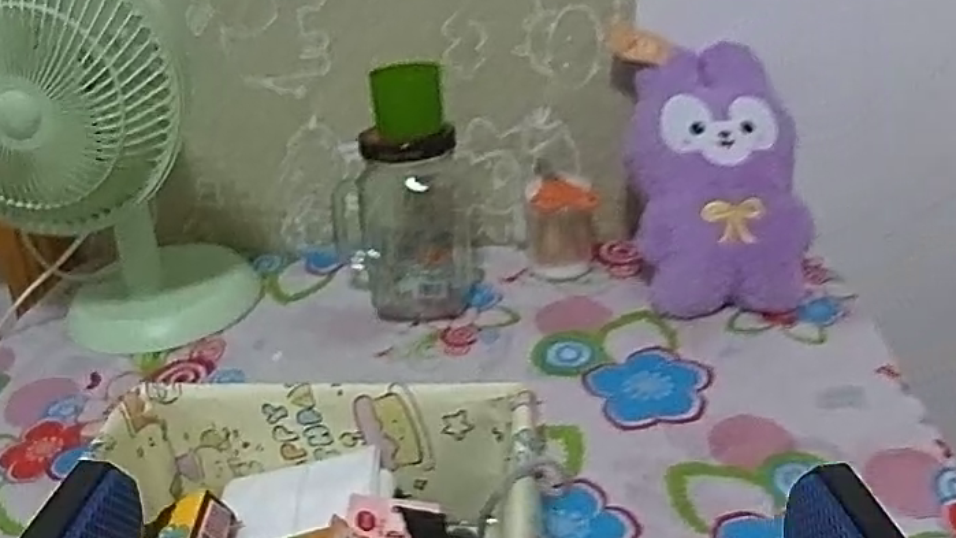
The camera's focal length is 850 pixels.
Q1. Next: the green cap seen at <410, 88> or the green desk fan seen at <45, 95>, which is closer to the camera?
A1. green desk fan

Q2. What gripper opening do I need for the purple plush rabbit seen at <729, 230>? Give it in cm. Round it.
A2. 12

Q3. Determine the distance from the green cap seen at <410, 88> to the purple plush rabbit seen at <729, 230>. Give it in cm. Round it.
A3. 25

